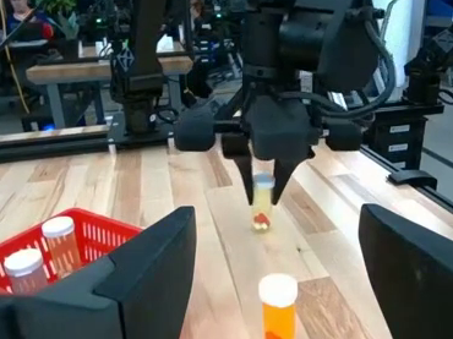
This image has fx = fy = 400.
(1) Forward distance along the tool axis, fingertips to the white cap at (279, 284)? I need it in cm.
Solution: 13.1
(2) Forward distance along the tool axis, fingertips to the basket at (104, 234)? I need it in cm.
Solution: 23.8
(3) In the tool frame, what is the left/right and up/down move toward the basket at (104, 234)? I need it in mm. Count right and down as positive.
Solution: -148, 148
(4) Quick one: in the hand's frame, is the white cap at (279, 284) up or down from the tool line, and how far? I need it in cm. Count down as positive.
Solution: 12.3
